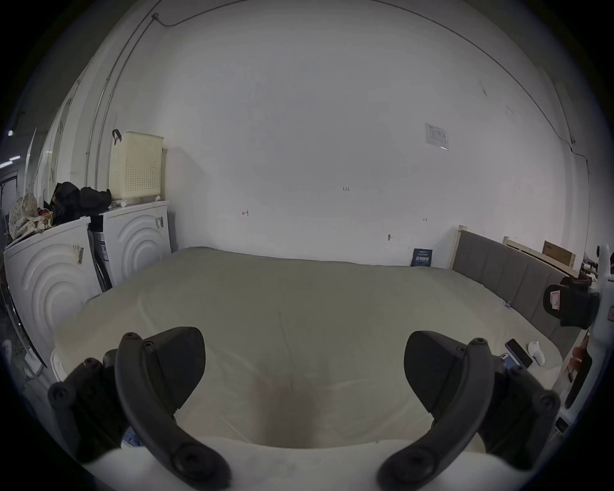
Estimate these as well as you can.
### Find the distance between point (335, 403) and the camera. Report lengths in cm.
28.7

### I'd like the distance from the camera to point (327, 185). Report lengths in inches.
42.7

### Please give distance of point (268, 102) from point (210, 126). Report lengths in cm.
43.7

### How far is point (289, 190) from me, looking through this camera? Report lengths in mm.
1101

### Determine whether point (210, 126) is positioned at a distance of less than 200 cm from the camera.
yes

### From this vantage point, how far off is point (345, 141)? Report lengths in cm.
100.2

